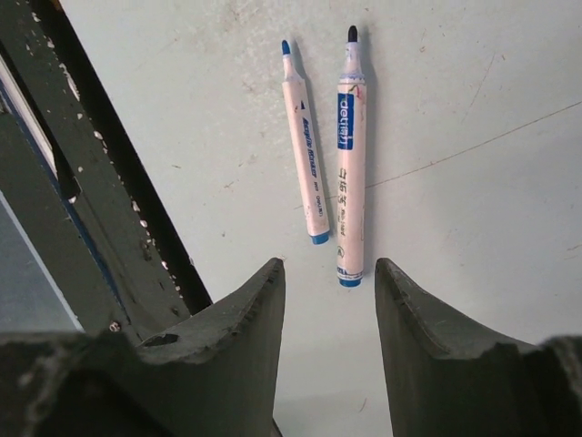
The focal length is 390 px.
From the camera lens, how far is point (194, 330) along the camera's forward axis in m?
0.085

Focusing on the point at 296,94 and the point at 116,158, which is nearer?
the point at 296,94

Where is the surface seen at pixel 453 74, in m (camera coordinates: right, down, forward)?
(0.078, -0.070, 0.181)

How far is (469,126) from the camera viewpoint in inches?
7.30

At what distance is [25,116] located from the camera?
299 mm

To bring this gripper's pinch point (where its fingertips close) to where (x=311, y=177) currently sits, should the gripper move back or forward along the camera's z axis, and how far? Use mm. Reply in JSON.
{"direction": "forward", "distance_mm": 70}

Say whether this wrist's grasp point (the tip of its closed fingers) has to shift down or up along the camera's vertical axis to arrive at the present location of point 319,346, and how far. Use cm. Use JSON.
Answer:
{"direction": "down", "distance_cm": 6.9}

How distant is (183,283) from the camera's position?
0.297m

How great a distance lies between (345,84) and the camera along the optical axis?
0.190 metres

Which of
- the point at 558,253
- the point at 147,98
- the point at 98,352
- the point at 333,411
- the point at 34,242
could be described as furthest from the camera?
the point at 34,242

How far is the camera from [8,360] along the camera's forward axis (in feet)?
0.120

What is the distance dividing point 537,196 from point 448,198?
4.3 centimetres

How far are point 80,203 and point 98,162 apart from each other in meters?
0.040

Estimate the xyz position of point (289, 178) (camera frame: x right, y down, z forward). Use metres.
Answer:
(0.000, -0.024, 0.235)

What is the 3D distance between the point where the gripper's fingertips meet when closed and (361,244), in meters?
0.074

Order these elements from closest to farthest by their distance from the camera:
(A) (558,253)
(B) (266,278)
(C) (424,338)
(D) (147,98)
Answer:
(C) (424,338), (B) (266,278), (A) (558,253), (D) (147,98)

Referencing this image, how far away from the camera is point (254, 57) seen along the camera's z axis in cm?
21.9

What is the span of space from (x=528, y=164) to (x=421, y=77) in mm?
68

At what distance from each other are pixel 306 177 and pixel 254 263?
7.8cm

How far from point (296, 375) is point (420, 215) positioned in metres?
0.152

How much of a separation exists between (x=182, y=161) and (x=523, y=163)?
0.659 ft

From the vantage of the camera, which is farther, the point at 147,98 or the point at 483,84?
the point at 147,98

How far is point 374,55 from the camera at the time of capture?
0.193m

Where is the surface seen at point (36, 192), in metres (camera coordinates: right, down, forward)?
(-0.193, -0.020, 0.318)

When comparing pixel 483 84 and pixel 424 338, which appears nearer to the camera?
pixel 424 338

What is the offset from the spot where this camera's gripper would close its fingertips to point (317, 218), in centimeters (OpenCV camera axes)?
(0.1, -1.8, 7.5)

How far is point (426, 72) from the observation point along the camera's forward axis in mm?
186
